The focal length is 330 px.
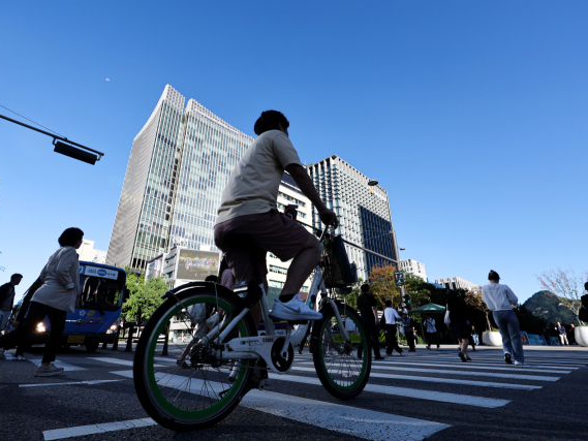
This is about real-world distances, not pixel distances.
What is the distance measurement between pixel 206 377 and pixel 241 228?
33.5 inches

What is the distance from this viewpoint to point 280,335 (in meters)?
2.12

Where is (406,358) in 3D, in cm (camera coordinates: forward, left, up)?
(806, -276, -339)

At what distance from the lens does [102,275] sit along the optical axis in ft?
38.3

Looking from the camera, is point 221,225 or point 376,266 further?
point 376,266

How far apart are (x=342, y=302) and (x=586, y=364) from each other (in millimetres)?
5915

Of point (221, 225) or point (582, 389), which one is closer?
point (221, 225)

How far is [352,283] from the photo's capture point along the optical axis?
329cm

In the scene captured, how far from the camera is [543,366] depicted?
211 inches

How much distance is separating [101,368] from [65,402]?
3206 mm

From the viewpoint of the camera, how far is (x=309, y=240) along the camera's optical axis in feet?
7.69

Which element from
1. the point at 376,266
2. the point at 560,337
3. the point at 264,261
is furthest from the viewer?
the point at 376,266

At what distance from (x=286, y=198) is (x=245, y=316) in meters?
75.4

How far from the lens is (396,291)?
37652 mm

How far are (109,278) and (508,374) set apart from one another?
1197 centimetres

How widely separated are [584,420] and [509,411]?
1.15 feet

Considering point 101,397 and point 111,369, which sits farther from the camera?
point 111,369

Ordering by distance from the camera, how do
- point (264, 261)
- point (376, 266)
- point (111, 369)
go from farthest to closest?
point (376, 266), point (111, 369), point (264, 261)

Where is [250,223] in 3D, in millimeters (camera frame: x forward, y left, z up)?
(2096, 269, -21)

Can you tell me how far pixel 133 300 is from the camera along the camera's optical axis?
156 feet

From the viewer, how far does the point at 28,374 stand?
4.15 m

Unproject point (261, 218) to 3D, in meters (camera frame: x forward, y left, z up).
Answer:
(2.12, 0.20, 0.01)

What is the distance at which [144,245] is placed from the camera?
3203 inches
